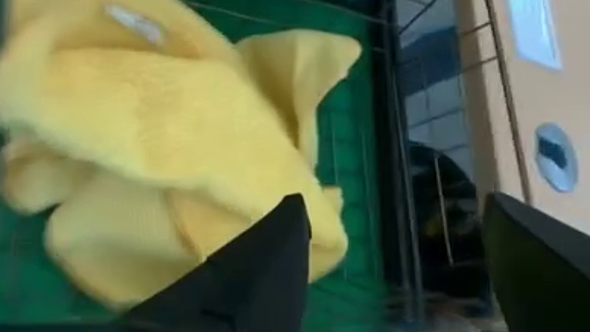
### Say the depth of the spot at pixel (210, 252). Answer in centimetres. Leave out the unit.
26.3

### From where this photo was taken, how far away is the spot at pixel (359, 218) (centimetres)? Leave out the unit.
37.9

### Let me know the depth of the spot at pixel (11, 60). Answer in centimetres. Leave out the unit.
20.0

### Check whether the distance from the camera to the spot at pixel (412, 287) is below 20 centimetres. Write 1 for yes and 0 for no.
0

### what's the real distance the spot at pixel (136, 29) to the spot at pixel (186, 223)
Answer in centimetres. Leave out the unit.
10.0

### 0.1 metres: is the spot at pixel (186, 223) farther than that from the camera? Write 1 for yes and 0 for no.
1

